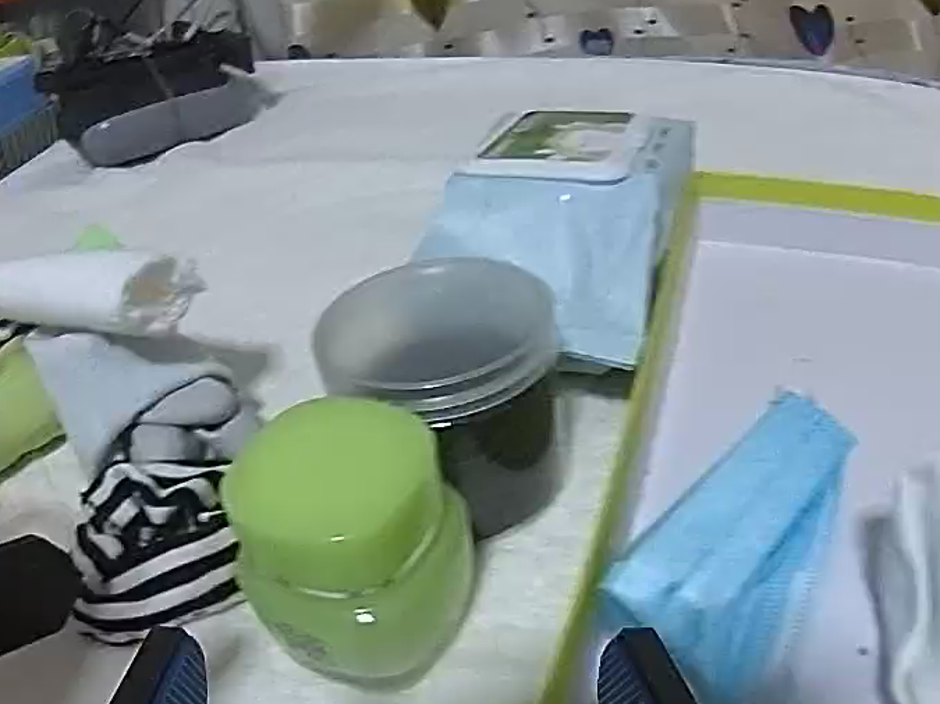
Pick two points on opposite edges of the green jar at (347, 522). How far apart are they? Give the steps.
Physical size ≈ 7.2 cm
Endpoints: (323, 398), (379, 683)
Size in pixels = √((379 - 323)² + (683 - 398)²) = 290 px
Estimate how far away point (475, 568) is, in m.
0.242
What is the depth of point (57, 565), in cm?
14.8
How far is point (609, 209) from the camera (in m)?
0.273
